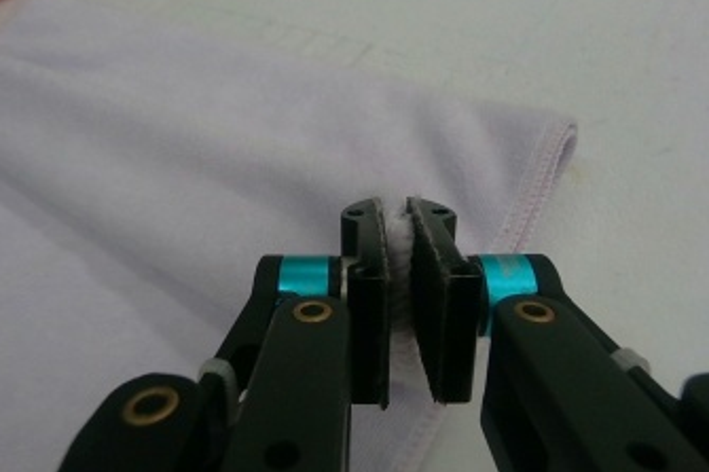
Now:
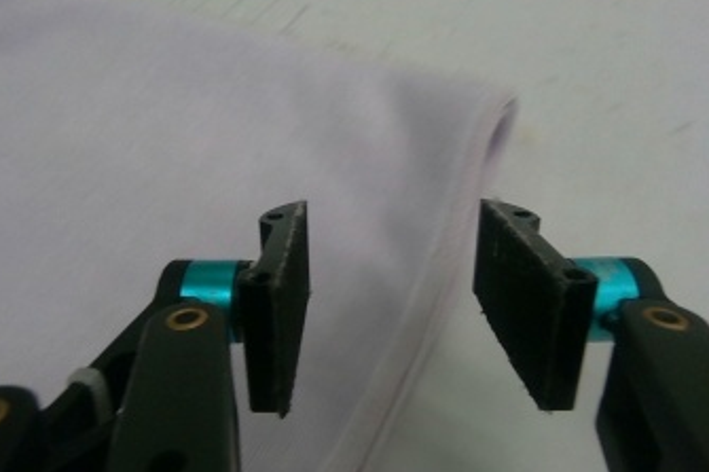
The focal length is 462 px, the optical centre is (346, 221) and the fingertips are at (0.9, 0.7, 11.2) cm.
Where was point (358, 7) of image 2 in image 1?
[420, 45]
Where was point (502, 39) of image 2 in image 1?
[558, 77]
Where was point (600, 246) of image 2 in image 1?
[642, 284]
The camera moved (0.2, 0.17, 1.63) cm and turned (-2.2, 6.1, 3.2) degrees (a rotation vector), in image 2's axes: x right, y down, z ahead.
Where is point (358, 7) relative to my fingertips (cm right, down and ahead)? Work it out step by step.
Same point in image 1: (420, 45)
Lens distortion: small
Without the rotation = (420, 45) rotated by (2.2, -6.1, -3.2) degrees = (361, 24)
Parallax in y = 24 - 7 = 17 px
Pixels from centre = 24 - 221 = -197 px
Depth = (focal length · move down - pixels from centre · move ahead) / parallax = (462 · 0.17 - (-197) · 1.63) / 17 = (78.54 - (-321.11)) / 17 = 399.65 / 17 = 23.5 cm
Right of the camera = (x - centre x) · depth / focal length = (358 - 346) · 23.5 / 462 = 0.6 cm
Down from the camera = (y - centre y) · depth / focal length = (7 - 221) · 23.5 / 462 = -10.9 cm
Offset = (right, down, depth) - fingertips = (0.6, -10.9, 23.5) - (0.9, 0.7, 11.2) = (-0.3, -11.6, 12.3) cm
Between the fingers? no
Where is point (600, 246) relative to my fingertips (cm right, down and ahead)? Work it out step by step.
Same point in image 1: (642, 284)
Lens distortion: small
Without the rotation = (642, 284) rotated by (2.2, -6.1, -3.2) degrees = (578, 249)
Parallax in x = 578 - 600 = -22 px
Pixels from centre = 578 - 346 = 232 px
Depth = (focal length · move right - pixels from centre · move ahead) / parallax = (462 · 0.2 - 232 · 1.63) / (-22) = (92.4 - 378.16) / (-22) = -285.76 / (-22) = 13.0 cm
Right of the camera = (x - centre x) · depth / focal length = (600 - 346) · 13.0 / 462 = 7.1 cm
Down from the camera = (y - centre y) · depth / focal length = (246 - 221) · 13.0 / 462 = 0.7 cm
Offset = (right, down, depth) - fingertips = (7.1, 0.7, 13.0) - (0.9, 0.7, 11.2) = (6.2, 0.0, 1.8) cm
Between the fingers? no
